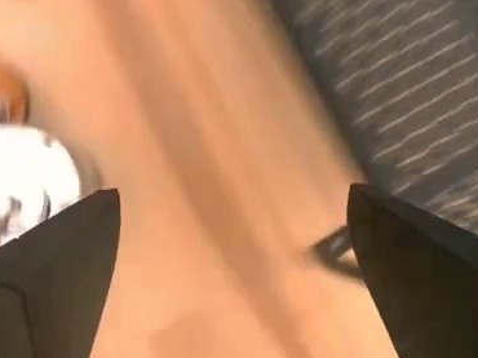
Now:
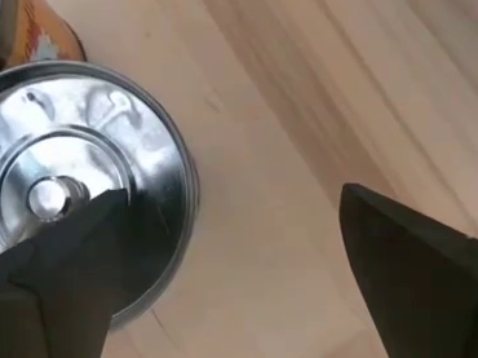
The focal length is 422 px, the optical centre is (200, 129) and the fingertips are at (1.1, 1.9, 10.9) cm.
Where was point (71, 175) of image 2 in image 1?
[13, 195]
